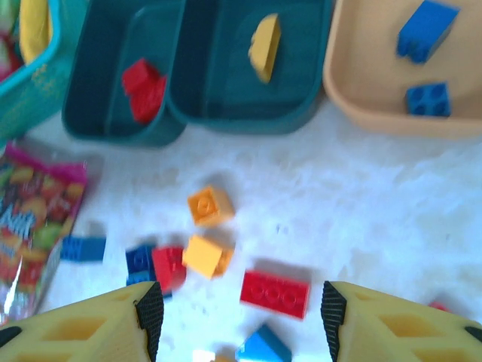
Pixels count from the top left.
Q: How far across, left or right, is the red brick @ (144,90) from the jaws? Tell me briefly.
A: About 126 mm to the left.
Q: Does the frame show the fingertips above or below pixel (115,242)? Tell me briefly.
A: In the frame, the fingertips are below pixel (115,242).
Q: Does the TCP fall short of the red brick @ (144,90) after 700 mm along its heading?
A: no
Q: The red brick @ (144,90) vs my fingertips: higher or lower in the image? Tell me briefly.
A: The red brick @ (144,90) is higher in the image.
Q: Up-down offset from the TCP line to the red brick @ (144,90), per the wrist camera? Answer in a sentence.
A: Nudge it 15 mm up.
